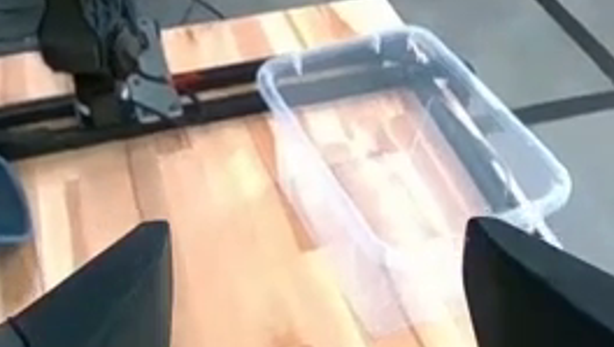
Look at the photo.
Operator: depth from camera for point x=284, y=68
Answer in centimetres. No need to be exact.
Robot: 72
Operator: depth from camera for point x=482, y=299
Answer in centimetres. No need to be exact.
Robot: 10
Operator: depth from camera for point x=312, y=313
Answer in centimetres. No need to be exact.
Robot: 70
